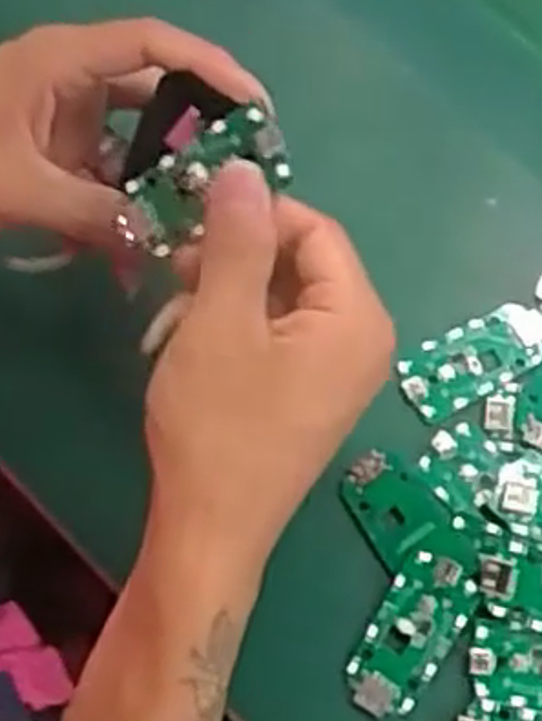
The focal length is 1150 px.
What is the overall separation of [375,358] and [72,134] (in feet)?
0.527

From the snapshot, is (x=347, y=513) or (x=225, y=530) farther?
(x=347, y=513)

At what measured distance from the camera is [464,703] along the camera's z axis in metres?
0.447

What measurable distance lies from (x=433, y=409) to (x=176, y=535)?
0.518ft

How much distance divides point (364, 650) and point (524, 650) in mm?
62

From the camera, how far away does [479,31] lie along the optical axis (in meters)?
0.529

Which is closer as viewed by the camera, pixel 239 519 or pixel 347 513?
pixel 239 519

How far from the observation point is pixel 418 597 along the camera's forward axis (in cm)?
45.4

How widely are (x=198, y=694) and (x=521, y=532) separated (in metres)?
0.157

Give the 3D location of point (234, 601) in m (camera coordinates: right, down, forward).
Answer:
(-0.011, 0.073, 0.357)

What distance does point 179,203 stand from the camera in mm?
387

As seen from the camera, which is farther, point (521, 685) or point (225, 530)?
point (521, 685)

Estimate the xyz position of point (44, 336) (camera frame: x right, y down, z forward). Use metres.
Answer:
(-0.096, -0.010, 0.497)

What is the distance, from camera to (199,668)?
35.8 cm

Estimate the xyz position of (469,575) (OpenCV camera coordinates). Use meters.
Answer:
(0.078, 0.084, 0.451)

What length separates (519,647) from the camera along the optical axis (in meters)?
0.446

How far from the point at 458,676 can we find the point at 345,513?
0.076 metres

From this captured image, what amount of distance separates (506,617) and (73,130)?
0.250 meters

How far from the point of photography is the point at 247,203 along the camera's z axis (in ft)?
1.201

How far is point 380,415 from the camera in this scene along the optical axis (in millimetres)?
476

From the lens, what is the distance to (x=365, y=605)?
0.459m
